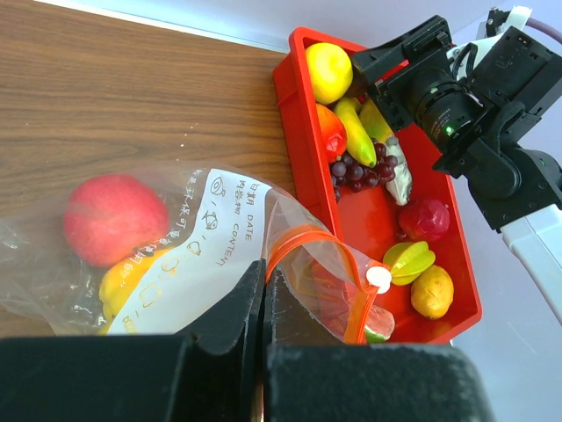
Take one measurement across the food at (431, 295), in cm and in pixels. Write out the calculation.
Actual span ≈ 7.5 cm
Opposite edges: (417, 310), (450, 277)
Span in pixels = √((450 - 417)² + (310 - 277)²) = 47 px
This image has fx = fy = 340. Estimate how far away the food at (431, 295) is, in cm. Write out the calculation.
Distance from the camera = focal length · actual span / span in pixels = 340 · 7.5 / 47 = 54.3 cm
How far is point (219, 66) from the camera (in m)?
0.431
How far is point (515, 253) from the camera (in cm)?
29.7
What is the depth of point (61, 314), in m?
0.271
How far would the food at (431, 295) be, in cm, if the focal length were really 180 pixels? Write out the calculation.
Distance from the camera = focal length · actual span / span in pixels = 180 · 7.5 / 47 = 28.7 cm
